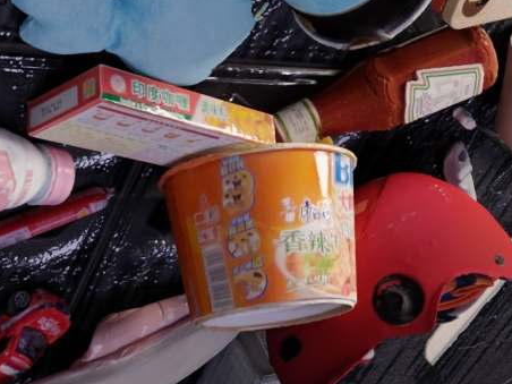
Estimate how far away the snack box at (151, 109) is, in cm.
70.2
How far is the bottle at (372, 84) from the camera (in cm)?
79.6
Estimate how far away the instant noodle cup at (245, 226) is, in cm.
76.5
